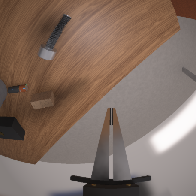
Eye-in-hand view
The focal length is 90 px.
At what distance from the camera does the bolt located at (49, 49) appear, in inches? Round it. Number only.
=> 6
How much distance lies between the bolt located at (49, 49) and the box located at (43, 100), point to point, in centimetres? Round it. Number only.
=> 12
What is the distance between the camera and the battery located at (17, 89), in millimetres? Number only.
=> 179
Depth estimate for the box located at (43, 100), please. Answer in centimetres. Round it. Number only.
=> 20
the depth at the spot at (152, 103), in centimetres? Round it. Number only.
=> 195
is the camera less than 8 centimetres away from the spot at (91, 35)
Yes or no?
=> No
